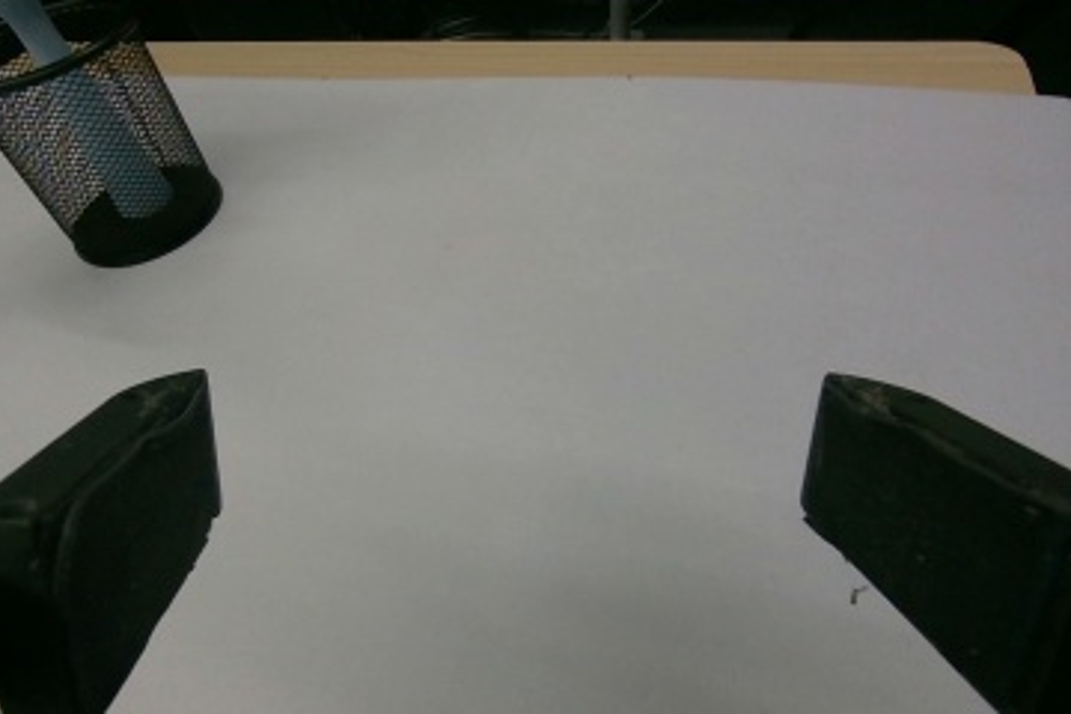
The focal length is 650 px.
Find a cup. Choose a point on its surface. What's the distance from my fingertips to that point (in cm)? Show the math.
Where the fingertips would meet: pixel (502, 393), depth ≈ 11.2 cm
Cup: pixel (81, 120), depth ≈ 27.5 cm
Forward = object depth - fingertip depth = 27.5 - 11.2 = 16.3 cm
Right of the fingertips ≈ -16.7 cm
Down from the fingertips ≈ -10.7 cm
Straight-line distance = sqrt(forward^2 + right^2 + down^2) = sqrt(16.3^2 + (-16.7)^2 + (-10.7)^2) = 25.7 cm
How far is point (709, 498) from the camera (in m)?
0.196
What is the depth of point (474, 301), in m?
0.268
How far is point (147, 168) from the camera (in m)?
0.304
